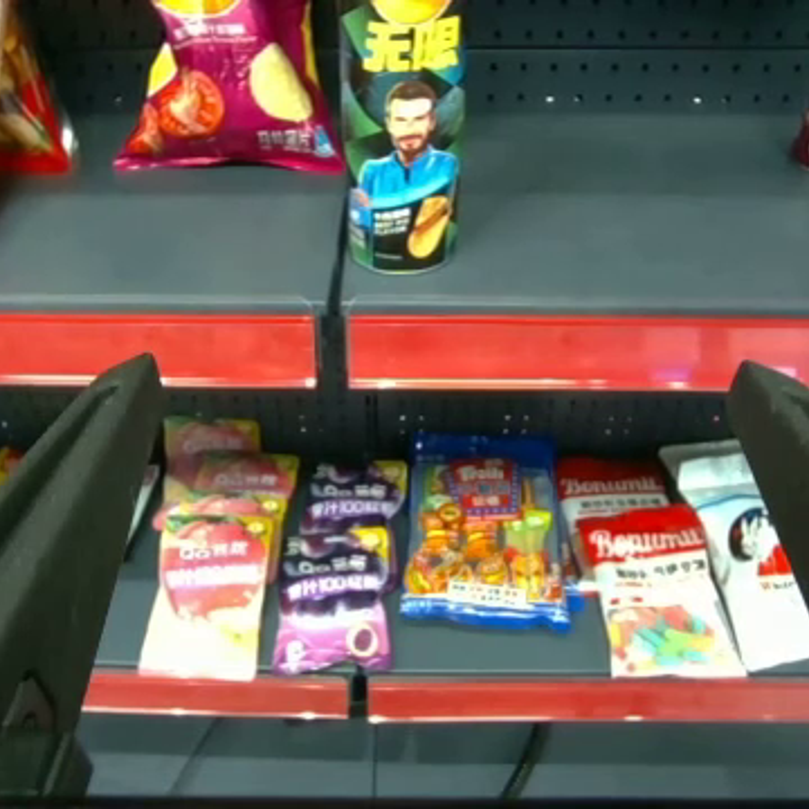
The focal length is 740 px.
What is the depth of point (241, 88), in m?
0.500
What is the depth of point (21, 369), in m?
0.413
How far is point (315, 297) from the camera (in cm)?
40.7
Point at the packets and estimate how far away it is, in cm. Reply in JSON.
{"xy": [464, 529], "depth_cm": 75.8}
